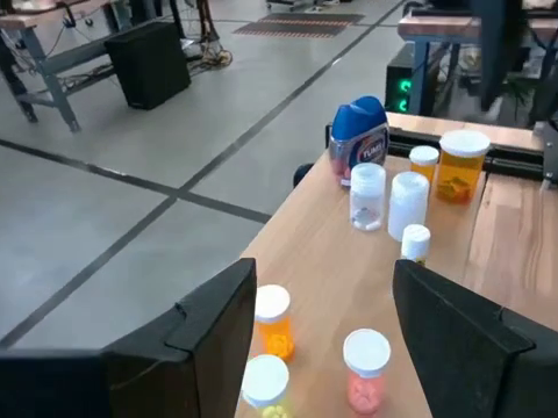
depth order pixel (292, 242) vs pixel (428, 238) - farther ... pixel (292, 242)
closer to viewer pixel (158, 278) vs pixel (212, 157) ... pixel (158, 278)
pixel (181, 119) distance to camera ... 3.2 metres
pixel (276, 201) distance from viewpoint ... 2.1 metres
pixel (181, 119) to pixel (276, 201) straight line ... 1.5 metres
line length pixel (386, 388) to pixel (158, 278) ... 1.6 metres
